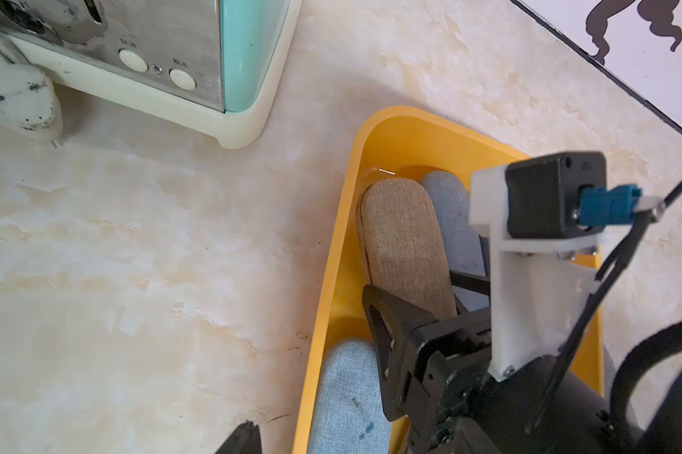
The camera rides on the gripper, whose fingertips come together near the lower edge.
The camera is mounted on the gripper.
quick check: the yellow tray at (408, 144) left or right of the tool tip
Right
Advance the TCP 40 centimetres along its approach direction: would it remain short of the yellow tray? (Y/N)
N
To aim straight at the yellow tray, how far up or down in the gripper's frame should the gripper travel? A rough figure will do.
Up: 4 centimetres
